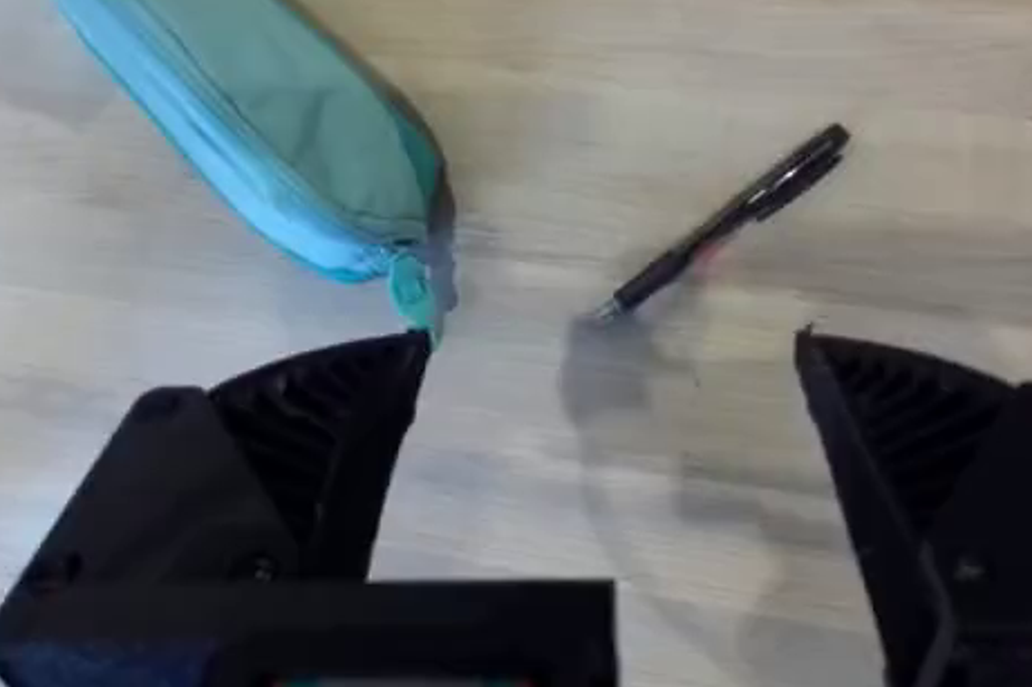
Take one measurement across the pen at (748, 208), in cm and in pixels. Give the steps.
True size: about 13.8 cm
Edge pixels: (605, 316), (850, 132)
Size in the image = sqrt((850 - 605)^2 + (316 - 132)^2) = 306 px
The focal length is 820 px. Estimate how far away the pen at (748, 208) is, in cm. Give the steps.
Depth = focal length * true size / size in the image = 820 * 13.8 / 306 = 37.0 cm
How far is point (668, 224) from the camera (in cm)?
38.2
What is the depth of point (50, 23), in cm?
42.4
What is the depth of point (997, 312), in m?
0.363
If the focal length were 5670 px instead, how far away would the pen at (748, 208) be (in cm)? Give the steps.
Depth = focal length * true size / size in the image = 5670 * 13.8 / 306 = 255.7 cm
